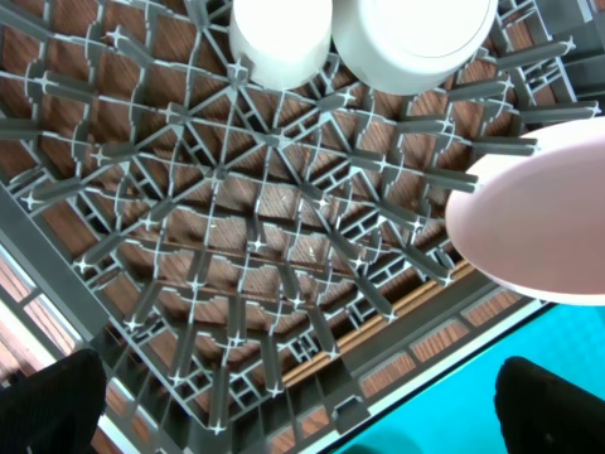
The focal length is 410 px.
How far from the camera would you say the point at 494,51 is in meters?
0.363

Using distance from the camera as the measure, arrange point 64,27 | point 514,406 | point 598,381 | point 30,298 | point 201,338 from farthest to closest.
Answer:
point 598,381, point 201,338, point 64,27, point 30,298, point 514,406

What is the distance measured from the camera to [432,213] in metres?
0.386

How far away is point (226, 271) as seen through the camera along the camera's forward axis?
1.224 ft

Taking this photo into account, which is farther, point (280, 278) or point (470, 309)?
point (280, 278)

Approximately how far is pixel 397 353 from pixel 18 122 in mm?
346

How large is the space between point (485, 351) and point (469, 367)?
25 mm

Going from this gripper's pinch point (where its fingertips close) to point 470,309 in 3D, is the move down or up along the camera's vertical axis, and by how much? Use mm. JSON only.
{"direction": "down", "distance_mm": 36}

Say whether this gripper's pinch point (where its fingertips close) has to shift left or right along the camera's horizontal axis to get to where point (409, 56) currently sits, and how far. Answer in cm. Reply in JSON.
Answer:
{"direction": "right", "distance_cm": 7.2}

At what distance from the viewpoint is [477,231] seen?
31.2cm

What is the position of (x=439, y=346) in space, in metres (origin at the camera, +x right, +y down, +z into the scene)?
(0.111, 0.097, 0.332)

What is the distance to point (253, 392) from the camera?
1.291ft

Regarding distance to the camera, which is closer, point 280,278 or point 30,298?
point 30,298

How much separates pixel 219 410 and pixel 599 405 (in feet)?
1.066

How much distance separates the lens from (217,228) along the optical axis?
1.193ft

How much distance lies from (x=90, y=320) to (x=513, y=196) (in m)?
0.356

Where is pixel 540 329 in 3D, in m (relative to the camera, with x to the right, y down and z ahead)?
(0.261, 0.113, 0.445)

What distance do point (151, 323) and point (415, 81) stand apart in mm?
297

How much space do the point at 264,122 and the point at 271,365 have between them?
0.205 metres

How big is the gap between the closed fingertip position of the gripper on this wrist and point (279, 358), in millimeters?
309

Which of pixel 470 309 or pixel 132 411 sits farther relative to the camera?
pixel 470 309

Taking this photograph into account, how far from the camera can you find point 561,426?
0.073 meters

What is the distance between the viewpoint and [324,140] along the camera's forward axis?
1.171 ft

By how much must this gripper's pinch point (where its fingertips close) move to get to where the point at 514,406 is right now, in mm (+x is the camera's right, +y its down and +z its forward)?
(47, 5, -7)

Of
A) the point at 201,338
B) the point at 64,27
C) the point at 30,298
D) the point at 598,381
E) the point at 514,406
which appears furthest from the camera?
the point at 598,381

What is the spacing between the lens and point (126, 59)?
0.327 meters

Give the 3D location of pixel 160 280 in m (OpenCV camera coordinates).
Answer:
(-0.126, 0.048, 0.363)
